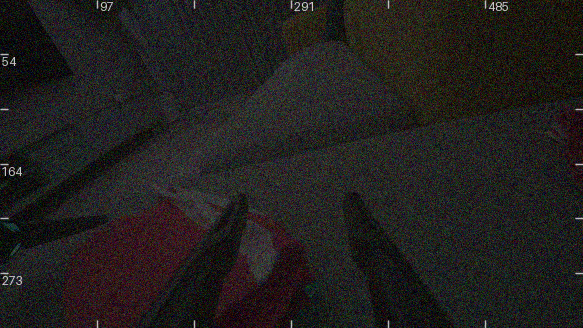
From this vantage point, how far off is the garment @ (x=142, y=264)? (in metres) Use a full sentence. In this image, the depth of the garment @ (x=142, y=264) is roughly 0.2 m.
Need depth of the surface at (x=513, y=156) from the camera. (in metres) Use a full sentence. The range from the camera to the surface at (x=513, y=156) is 0.2 m.
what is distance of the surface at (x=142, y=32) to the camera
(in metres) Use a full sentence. Relative to the camera, the surface at (x=142, y=32) sits at a depth of 3.6 m.
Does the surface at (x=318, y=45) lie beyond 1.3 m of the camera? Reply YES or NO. YES.
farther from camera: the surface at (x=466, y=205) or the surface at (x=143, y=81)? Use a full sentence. Of the surface at (x=466, y=205) and the surface at (x=143, y=81), the one sitting further away is the surface at (x=143, y=81).
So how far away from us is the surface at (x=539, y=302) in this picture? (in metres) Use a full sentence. The scene depth at the surface at (x=539, y=302) is 0.1 m.
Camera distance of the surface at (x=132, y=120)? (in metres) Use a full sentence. The surface at (x=132, y=120) sits 2.6 m from the camera.
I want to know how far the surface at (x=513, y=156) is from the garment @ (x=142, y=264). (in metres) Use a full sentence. Measured point to point, the surface at (x=513, y=156) and the garment @ (x=142, y=264) are 0.4 m apart.
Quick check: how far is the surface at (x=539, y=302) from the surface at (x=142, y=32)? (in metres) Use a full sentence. Between the surface at (x=539, y=302) and the surface at (x=142, y=32), the distance is 4.6 m.
